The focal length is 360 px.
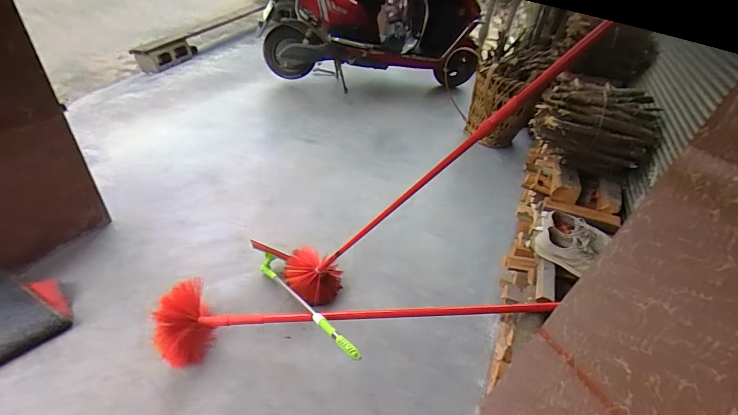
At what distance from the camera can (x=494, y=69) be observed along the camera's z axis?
1850 millimetres

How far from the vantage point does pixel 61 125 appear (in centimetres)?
125.0

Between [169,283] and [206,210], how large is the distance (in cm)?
41.8

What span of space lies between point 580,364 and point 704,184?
0.31 m

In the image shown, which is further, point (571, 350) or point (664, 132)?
point (664, 132)

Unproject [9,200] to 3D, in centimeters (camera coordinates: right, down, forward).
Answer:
(-121.5, -2.5, 121.8)

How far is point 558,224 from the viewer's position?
127.5 centimetres

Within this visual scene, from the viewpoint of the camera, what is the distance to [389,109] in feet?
8.45

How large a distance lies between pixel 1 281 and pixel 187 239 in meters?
0.56

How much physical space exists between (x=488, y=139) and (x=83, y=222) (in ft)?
6.75

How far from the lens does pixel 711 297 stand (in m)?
0.36

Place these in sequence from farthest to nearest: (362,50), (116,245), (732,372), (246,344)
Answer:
(362,50), (116,245), (246,344), (732,372)

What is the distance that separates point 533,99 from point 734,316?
1732 mm

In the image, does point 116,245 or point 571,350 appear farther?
point 116,245

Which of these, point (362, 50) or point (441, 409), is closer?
point (441, 409)

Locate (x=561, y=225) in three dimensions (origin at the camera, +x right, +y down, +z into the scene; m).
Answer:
(0.657, 0.062, 1.233)

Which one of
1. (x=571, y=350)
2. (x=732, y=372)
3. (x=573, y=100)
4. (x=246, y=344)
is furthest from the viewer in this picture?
(x=573, y=100)

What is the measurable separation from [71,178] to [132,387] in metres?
0.86

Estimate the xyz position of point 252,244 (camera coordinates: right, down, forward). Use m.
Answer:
(-0.448, 0.144, 1.391)

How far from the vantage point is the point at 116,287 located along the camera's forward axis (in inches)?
50.08

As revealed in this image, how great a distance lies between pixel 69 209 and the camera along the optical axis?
4.579 feet

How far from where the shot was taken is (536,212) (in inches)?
58.39

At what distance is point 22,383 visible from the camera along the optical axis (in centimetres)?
102.1
